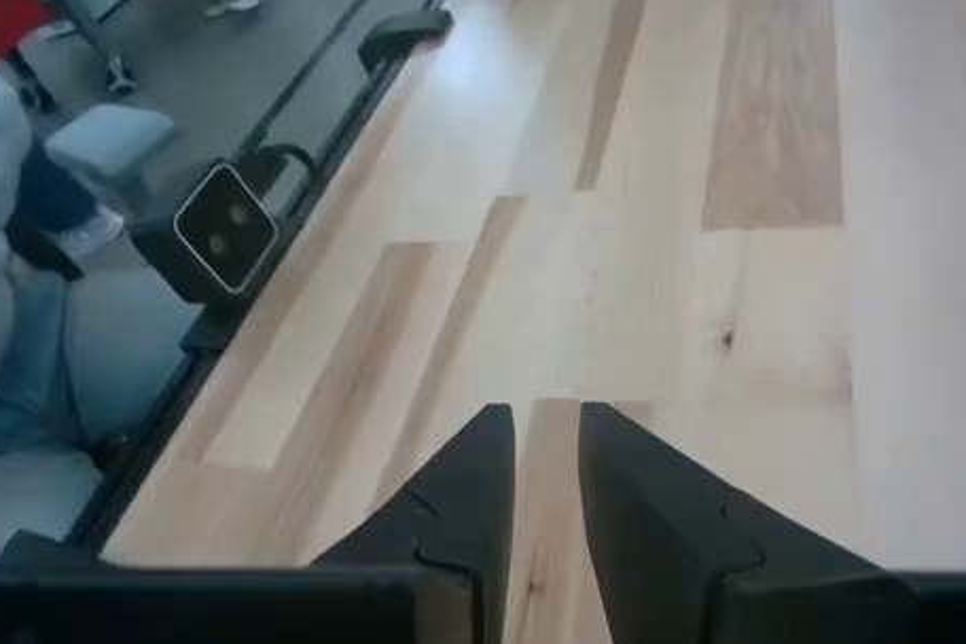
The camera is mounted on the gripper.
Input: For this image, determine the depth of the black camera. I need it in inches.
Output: Depth: 11.1 inches.
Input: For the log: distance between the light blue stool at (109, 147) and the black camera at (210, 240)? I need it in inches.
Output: It's about 20.2 inches.
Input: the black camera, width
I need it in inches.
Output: roughly 2.1 inches
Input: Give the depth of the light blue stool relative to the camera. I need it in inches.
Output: Depth: 27.4 inches.
